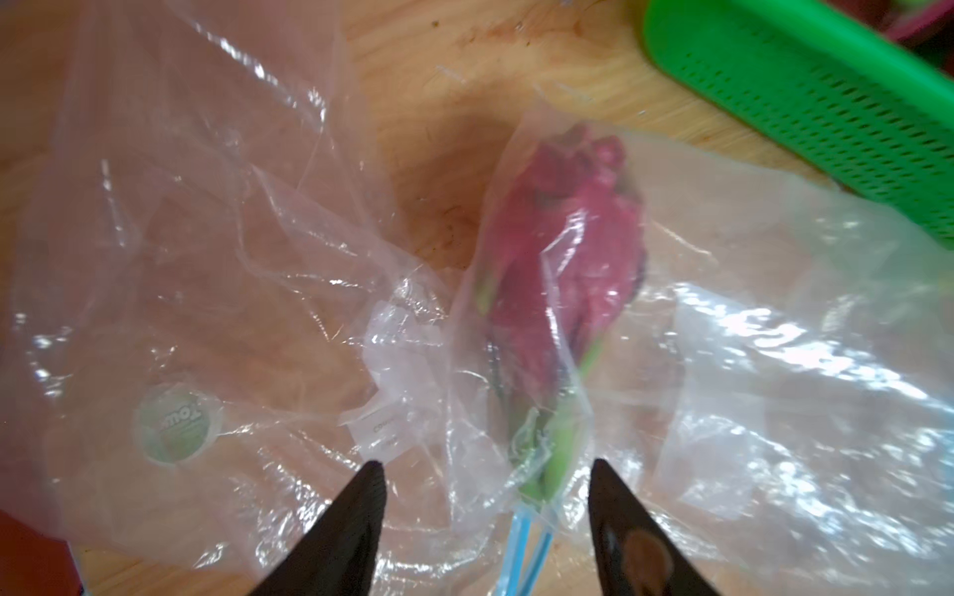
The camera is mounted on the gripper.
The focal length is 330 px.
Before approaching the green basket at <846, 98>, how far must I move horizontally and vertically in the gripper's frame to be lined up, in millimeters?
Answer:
right 202 mm and up 93 mm
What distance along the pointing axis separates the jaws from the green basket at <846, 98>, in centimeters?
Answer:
14.8 cm
